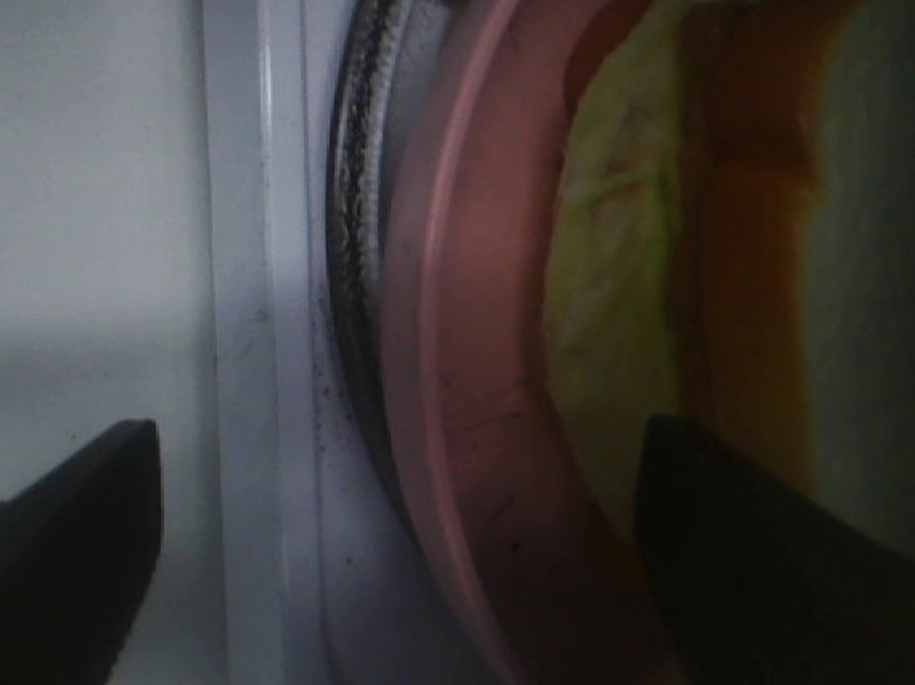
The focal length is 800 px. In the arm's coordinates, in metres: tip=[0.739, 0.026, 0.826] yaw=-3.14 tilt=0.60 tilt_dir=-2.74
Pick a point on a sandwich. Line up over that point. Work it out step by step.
Sandwich: pixel (722, 235)
Spot straight below the gripper: (292, 411)
Offset right in the image ≈ 0.077 m
Offset up in the image ≈ 0.032 m
Image right, in the arm's axes = (cos(yaw), sin(yaw)) = (cos(-3.14), sin(-3.14)) = (-1.000, -0.002)
Image up, in the arm's axes = (-sin(yaw), cos(yaw)) = (0.002, -1.000)
Move = offset right * image right + offset up * image up = 0.077 * (-1.000, -0.002) + 0.032 * (0.002, -1.000) = (-0.077, -0.032) m
Target = tip + move = (0.739, 0.026) + (-0.077, -0.032) = (0.662, -0.006) m
Distance to move = sqrt((-0.077)^2 + (-0.032)^2) = 0.083 m
Already lined up (within 0.02 m)? 0.083 >= 0.02, so no
